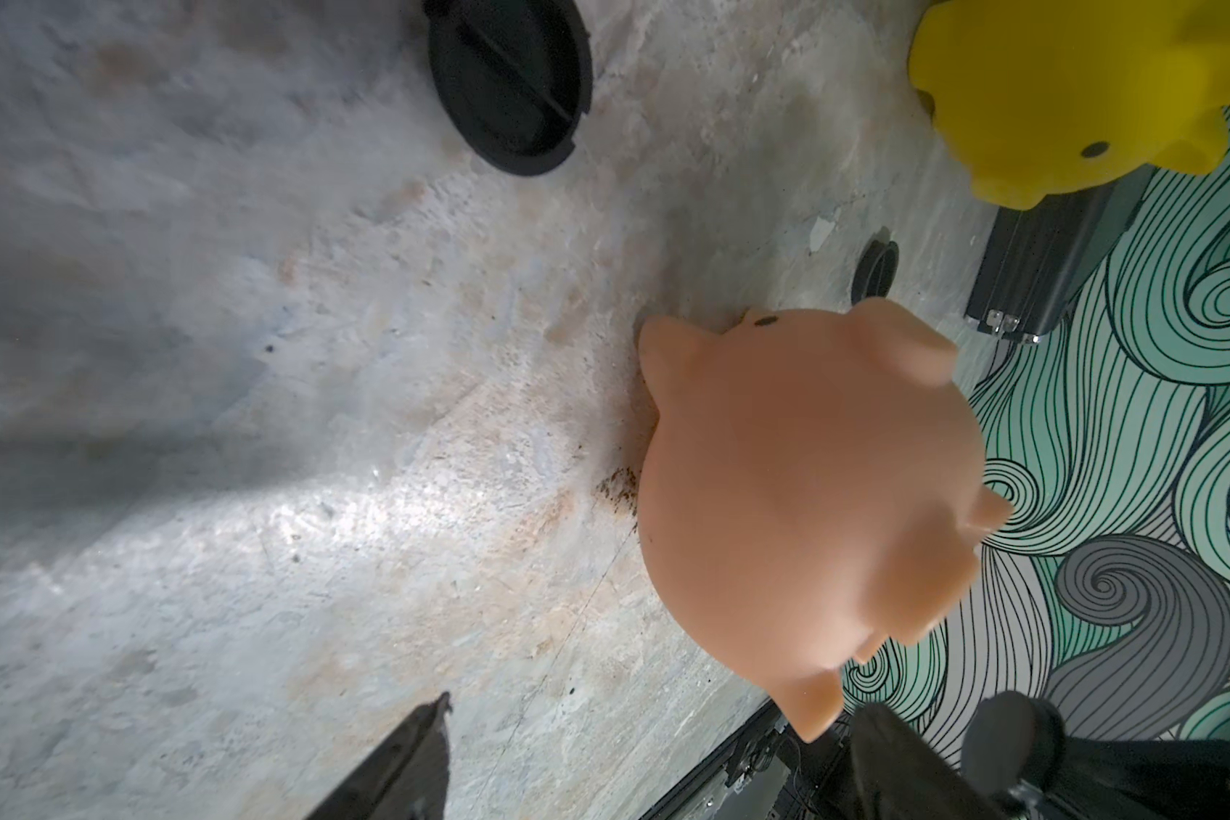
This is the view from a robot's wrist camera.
### After releasing the yellow piggy bank at (x=1077, y=92), which way in the camera image should the wrist move to get to the peach piggy bank at (x=821, y=509), left or right?
Left.

### Counting sideways only, which of the yellow piggy bank at (x=1077, y=92) or the peach piggy bank at (x=821, y=509) sits farther from the right side of the frame?
The peach piggy bank.

